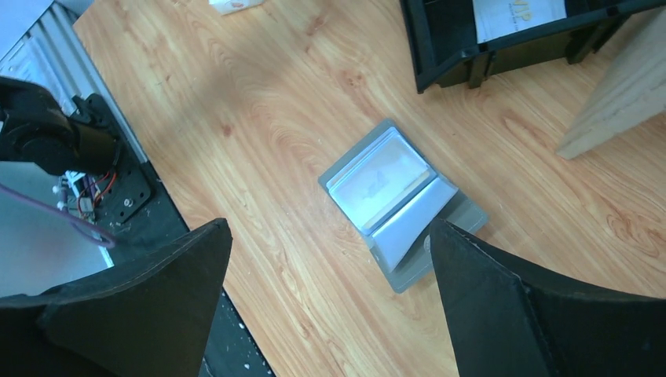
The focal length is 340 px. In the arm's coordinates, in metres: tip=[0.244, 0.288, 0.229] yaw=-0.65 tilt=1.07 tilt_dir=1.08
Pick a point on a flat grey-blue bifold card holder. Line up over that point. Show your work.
Flat grey-blue bifold card holder: at (400, 200)
Going straight down, the gripper lands at: (381, 236)
Gap right in the image: about 0.021 m
Gap up in the image: about 0.035 m
Image right, in the arm's axes = (cos(yaw), sin(yaw)) = (cos(-0.65), sin(-0.65)) = (0.796, -0.605)
Image up, in the arm's axes = (-sin(yaw), cos(yaw)) = (0.605, 0.796)
Move = gap right * image right + gap up * image up = 0.021 * (0.796, -0.605) + 0.035 * (0.605, 0.796) = (0.038, 0.015) m
Goal = tip + move = (0.244, 0.288) + (0.038, 0.015) = (0.282, 0.303) m
Length of the move = sqrt(0.038^2 + 0.015^2) = 0.041 m
Lined up before moving (within 0.02 m)? 0.041 >= 0.02, so no
